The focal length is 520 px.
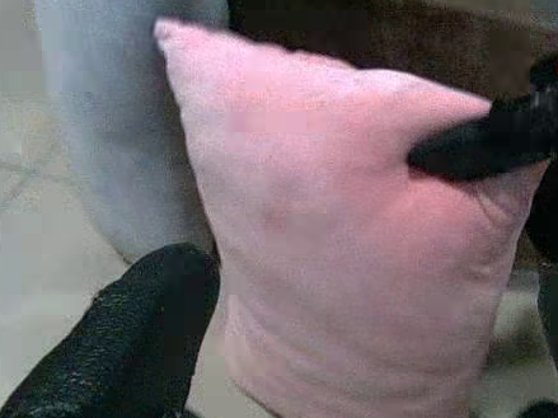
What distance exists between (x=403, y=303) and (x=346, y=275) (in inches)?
1.84

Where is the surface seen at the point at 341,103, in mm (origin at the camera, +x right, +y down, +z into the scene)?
(40, -66, 327)

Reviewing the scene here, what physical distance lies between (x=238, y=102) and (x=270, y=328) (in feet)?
0.707

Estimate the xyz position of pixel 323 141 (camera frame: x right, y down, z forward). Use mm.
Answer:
(30, -43, 338)

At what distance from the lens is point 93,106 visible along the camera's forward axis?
482mm

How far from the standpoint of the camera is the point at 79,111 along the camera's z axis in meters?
0.497

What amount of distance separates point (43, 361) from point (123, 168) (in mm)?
473

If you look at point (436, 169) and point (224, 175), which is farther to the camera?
point (224, 175)

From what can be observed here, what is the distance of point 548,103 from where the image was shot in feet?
0.821

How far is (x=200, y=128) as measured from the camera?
0.386m

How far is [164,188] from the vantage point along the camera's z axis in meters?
0.539

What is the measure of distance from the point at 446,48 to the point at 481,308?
191mm

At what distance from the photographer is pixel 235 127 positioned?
0.368 m

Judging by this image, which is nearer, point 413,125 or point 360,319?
point 413,125

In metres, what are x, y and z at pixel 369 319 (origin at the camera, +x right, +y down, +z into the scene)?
(0.071, 0.086, 0.395)

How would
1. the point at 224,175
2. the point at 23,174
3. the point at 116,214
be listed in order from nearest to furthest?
the point at 224,175
the point at 116,214
the point at 23,174

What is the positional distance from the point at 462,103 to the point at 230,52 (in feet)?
0.534

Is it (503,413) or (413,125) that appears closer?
(413,125)

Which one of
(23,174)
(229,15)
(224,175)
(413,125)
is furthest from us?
(23,174)

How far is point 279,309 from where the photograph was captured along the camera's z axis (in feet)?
1.472

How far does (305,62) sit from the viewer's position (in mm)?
350

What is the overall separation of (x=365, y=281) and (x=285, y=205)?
0.266ft

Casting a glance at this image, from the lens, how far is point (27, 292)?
66.4 cm
